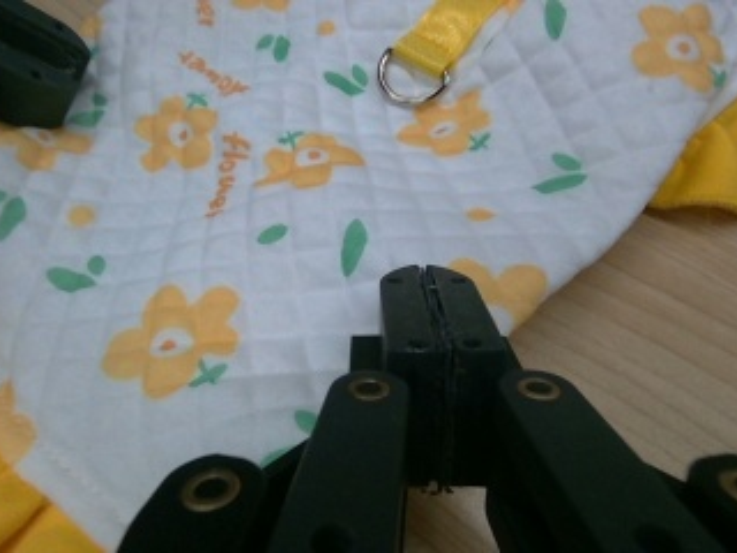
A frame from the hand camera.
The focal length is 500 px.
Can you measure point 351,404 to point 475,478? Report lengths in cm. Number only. 2.6
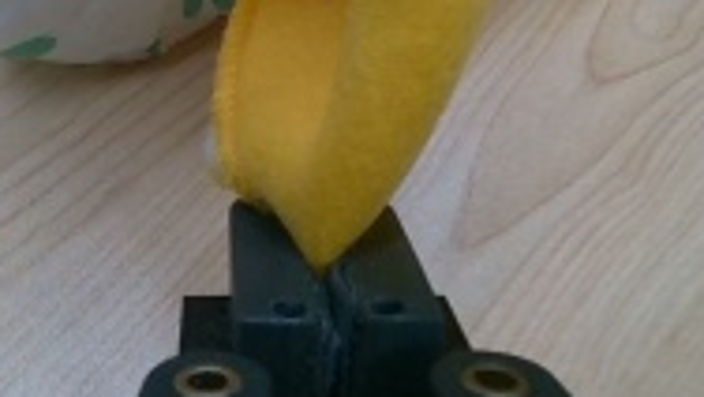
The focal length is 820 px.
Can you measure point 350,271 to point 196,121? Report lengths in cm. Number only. 8.9
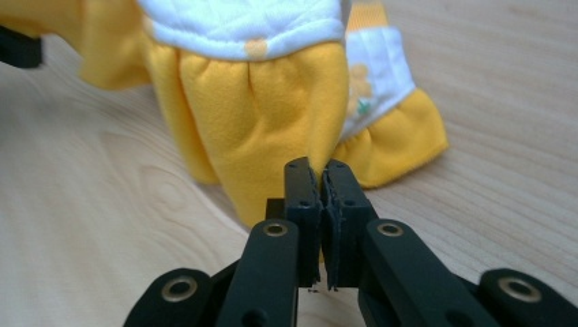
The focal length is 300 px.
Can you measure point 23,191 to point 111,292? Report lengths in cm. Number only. 11.4
